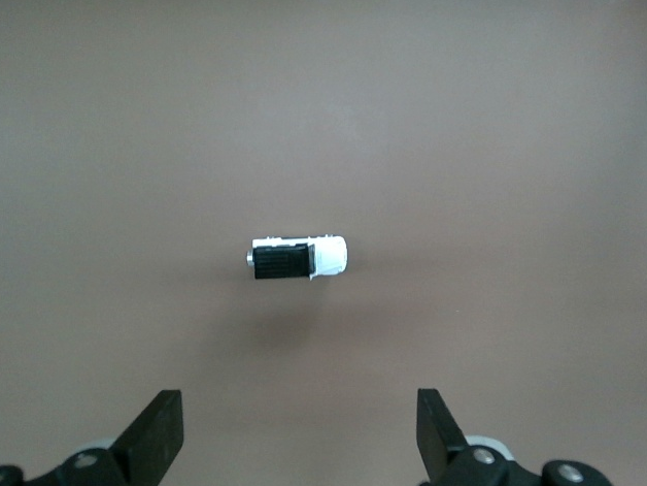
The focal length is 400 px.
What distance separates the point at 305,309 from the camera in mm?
568

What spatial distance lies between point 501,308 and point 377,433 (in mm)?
263

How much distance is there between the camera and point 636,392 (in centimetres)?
59.6

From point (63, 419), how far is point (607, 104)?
2.920ft

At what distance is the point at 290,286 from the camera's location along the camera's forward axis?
1.846 ft

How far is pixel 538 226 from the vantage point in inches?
21.89

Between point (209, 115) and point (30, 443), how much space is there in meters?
0.549

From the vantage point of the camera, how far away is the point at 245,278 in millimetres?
560

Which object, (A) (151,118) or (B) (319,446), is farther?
(B) (319,446)

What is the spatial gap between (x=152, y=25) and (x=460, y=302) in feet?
1.818

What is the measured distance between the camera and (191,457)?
597 millimetres

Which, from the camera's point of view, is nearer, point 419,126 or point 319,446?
point 419,126

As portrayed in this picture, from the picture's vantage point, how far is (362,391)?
587 mm

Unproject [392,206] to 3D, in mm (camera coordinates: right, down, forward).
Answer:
(94, -49, 549)

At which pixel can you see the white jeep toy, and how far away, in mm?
[299, 257], 505 mm

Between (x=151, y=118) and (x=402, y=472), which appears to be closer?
(x=151, y=118)

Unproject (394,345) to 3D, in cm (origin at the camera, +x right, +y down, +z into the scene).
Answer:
(10.3, 14.8, 57.8)

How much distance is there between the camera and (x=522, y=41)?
0.520 m
